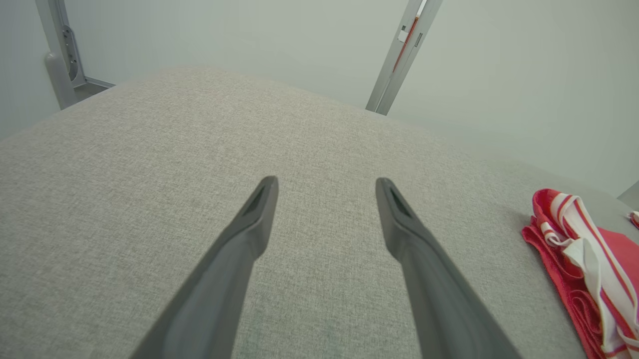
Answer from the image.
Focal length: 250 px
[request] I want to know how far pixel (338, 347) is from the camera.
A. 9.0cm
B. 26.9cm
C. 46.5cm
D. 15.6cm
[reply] D.
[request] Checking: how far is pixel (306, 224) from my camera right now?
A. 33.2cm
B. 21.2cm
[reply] B.
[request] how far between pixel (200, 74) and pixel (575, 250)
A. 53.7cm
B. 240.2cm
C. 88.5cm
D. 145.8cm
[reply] A.
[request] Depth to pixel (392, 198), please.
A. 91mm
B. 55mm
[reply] A.
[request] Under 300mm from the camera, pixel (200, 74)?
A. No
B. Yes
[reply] A.
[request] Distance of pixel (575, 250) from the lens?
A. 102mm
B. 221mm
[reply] B.
